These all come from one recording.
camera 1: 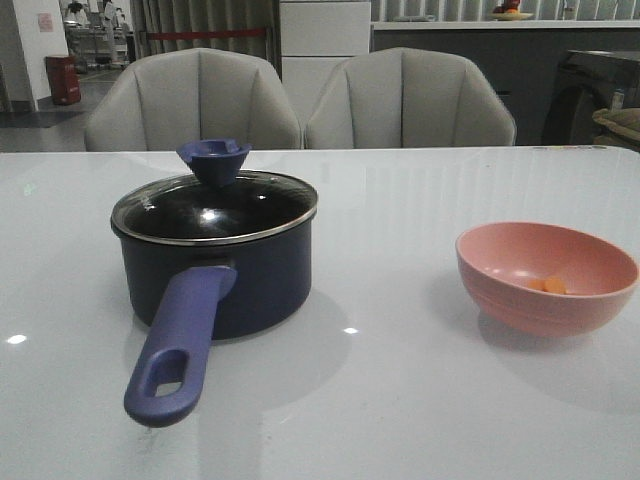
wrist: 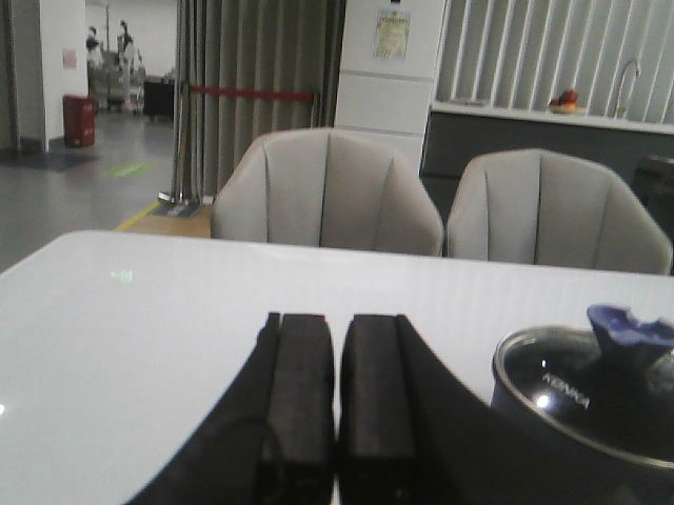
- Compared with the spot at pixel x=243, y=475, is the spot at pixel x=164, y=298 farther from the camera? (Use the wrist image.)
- Yes.
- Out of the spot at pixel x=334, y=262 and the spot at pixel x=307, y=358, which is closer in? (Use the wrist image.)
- The spot at pixel x=307, y=358.
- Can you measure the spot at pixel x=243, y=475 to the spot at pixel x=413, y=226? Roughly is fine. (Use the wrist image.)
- Around 998 millimetres.
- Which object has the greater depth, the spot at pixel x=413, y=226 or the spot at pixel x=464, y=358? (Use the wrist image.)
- The spot at pixel x=413, y=226.
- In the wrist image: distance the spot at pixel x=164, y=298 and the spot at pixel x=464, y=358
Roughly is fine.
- Around 359 millimetres.
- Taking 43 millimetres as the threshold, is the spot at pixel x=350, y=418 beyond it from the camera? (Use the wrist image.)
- Yes.
